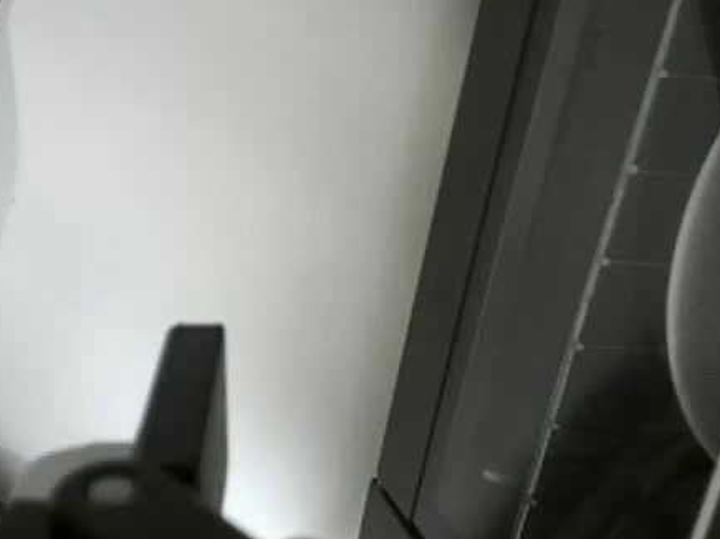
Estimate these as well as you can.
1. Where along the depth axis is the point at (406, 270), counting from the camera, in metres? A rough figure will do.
roughly 0.38 m
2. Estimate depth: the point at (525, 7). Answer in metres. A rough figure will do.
roughly 0.32 m
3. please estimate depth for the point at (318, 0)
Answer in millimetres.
roughly 329 mm
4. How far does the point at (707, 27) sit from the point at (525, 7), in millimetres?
roughly 58 mm
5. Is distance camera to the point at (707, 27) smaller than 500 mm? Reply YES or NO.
YES
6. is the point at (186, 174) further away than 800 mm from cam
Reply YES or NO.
NO
